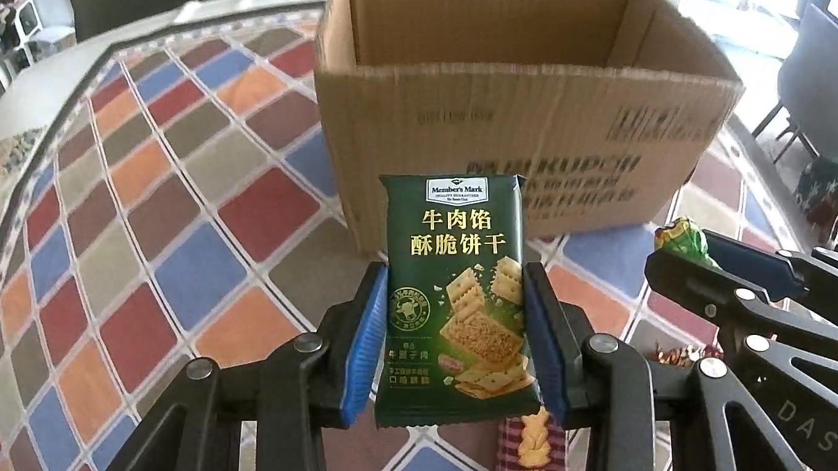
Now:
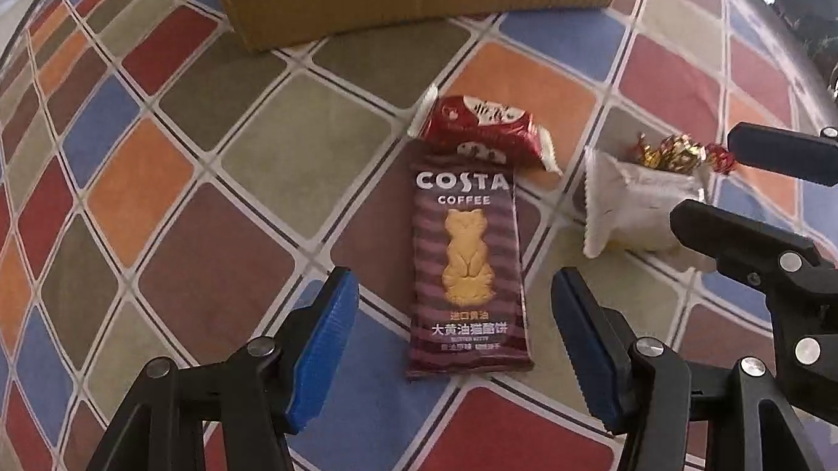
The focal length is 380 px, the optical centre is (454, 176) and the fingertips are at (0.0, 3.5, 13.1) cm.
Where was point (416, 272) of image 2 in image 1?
[500, 446]
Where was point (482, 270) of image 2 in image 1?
[543, 445]
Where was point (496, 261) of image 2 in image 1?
[552, 439]
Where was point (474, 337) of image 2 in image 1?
out of view
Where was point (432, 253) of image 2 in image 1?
[512, 435]
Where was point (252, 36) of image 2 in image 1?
[364, 238]
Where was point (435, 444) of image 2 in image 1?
out of view
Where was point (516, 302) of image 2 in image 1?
[563, 465]
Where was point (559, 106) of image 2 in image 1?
[602, 319]
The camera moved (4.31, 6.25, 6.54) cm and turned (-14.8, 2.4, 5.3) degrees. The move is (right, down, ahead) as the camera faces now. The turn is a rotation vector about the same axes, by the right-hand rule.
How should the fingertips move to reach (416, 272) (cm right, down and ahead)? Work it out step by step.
In image 1: (500, 446)
Lens distortion: too large to triangulate
Estimated depth ≈ 13.7 cm
Right of the camera = (x − centre x) × depth / focal length = (416 − 454) × 13.7 / 380 = -1.4 cm
Down from the camera = (y − centre y) × depth / focal length = (272 − 176) × 13.7 / 380 = 3.5 cm
From the fingertips = (right, down, depth) − fingertips = (-1.4, 3.5, 13.7) − (0.0, 3.5, 13.1) = (-1.4, 0.0, 0.6) cm
If I closed now, would that point be between the fingertips? maybe
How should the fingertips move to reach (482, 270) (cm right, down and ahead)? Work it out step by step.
In image 1: (543, 445)
Lens distortion: too large to triangulate
Estimated depth ≈ 13.8 cm
Right of the camera = (x − centre x) × depth / focal length = (482 − 454) × 13.8 / 380 = 1.0 cm
Down from the camera = (y − centre y) × depth / focal length = (270 − 176) × 13.8 / 380 = 3.4 cm
From the fingertips = (right, down, depth) − fingertips = (1.0, 3.4, 13.8) − (0.0, 3.5, 13.1) = (1.0, -0.1, 0.7) cm
If I closed now, would that point be between the fingertips? maybe
